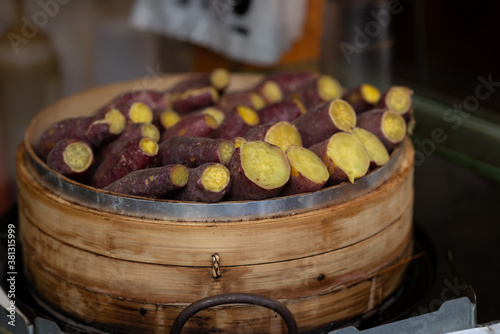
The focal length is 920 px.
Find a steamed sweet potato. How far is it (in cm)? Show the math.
Location: (82, 131)
Edges: (36, 143), (124, 120)
Span in the image = sqrt((124 - 36)**2 + (143 - 120)**2) = 91 px
True span ~ 10.7 cm
Distance = focal length * true span / span in the image = 920 * 10.7 / 91 = 108.2 cm
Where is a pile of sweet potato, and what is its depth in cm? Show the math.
Location: (232, 138)
Edges: (37, 153), (412, 123)
Span in the image = sqrt((412 - 37)**2 + (153 - 123)**2) = 376 px
True span ~ 43.1 cm
Distance = focal length * true span / span in the image = 920 * 43.1 / 376 = 105.5 cm
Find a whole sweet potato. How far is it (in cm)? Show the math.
Location: (151, 181)
Edges: (104, 189), (188, 176)
Span in the image = sqrt((188 - 104)**2 + (189 - 176)**2) = 85 px
True span ~ 8.9 cm
Distance = focal length * true span / span in the image = 920 * 8.9 / 85 = 96.3 cm
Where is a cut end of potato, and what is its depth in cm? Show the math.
Location: (348, 155)
Edges: (334, 134), (362, 175)
Span in the image = sqrt((362 - 334)**2 + (175 - 134)**2) = 50 px
True span ~ 5.4 cm
Distance = focal length * true span / span in the image = 920 * 5.4 / 50 = 99.4 cm
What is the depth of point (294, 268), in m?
0.96
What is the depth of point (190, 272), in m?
0.95
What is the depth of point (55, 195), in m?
1.00
